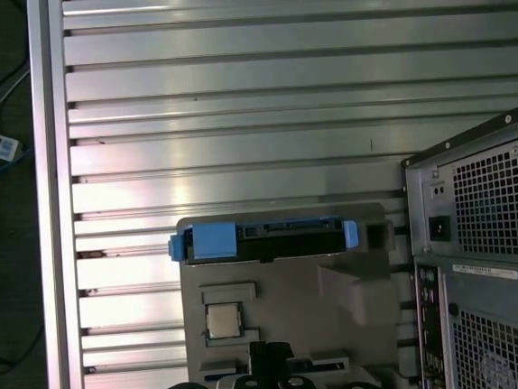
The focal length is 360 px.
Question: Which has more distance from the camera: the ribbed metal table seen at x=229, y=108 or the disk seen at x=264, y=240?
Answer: the ribbed metal table

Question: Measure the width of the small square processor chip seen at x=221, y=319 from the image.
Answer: 3.4 cm

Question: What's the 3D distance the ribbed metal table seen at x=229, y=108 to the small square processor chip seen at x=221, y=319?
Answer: 22.2 cm

